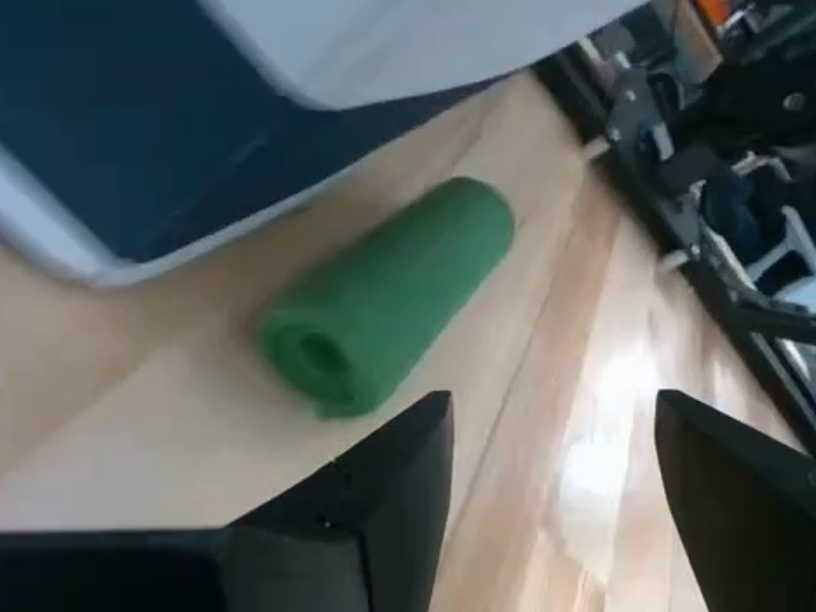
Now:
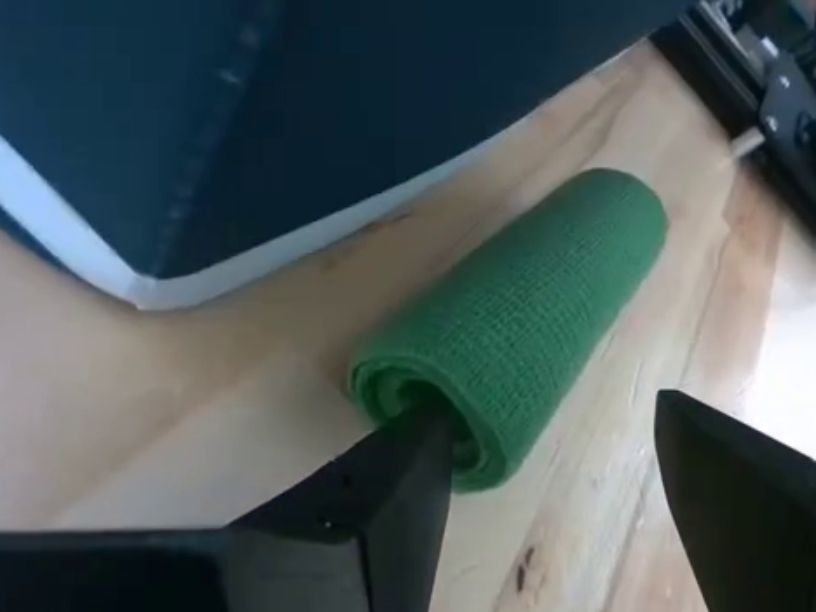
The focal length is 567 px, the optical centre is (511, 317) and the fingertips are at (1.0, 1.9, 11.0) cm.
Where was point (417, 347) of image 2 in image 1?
[314, 311]
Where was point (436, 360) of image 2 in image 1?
[329, 320]
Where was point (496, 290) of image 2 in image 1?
[376, 272]
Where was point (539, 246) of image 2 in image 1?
[410, 239]
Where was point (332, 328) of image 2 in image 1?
[244, 295]
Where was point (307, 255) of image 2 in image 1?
[229, 242]
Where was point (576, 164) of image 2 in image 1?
[444, 170]
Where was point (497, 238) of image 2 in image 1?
[378, 230]
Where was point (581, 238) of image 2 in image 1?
[444, 234]
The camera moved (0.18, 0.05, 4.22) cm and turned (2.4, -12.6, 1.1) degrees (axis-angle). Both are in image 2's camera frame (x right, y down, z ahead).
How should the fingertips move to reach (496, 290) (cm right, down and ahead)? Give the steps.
In image 1: (376, 272)
Lens distortion: small
Corrected for the turn = (376, 272) rotated by (-2.4, 12.6, -1.1) degrees = (503, 298)
Disparity in y = 298 - 290 = 8 px, too small to triangulate
Estimated depth ≈ 11.6 cm
Right of the camera = (x - centre x) · depth / focal length = (496 - 511) · 11.6 / 567 = -0.3 cm
Down from the camera = (y - centre y) · depth / focal length = (290 - 317) · 11.6 / 567 = -0.6 cm
From the fingertips = (right, down, depth) - fingertips = (-0.3, -0.6, 11.6) - (1.0, 1.9, 11.0) = (-1.3, -2.5, 0.6) cm
Between the fingers? no
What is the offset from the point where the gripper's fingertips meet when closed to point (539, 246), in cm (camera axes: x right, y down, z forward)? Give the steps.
In image 1: (410, 239)
Lens distortion: small
Corrected for the turn = (410, 239) rotated by (-2.4, 12.6, -1.1) degrees = (535, 265)
Disparity in y = 265 - 246 = 19 px
Pixels from centre = 265 - 317 = -52 px
Depth = (focal length · move down - pixels from centre · move ahead) / disparity = (567 · 0.05 - (-52) · 4.22) / 19 = (28.35 - (-219.44)) / 19 = 247.79 / 19 = 13.0 cm
Right of the camera = (x - centre x) · depth / focal length = (539 - 511) · 13.0 / 567 = 0.6 cm
Down from the camera = (y - centre y) · depth / focal length = (246 - 317) · 13.0 / 567 = -1.6 cm
From the fingertips = (right, down, depth) - fingertips = (0.6, -1.6, 13.0) - (1.0, 1.9, 11.0) = (-0.4, -3.5, 2.0) cm
Between the fingers? no
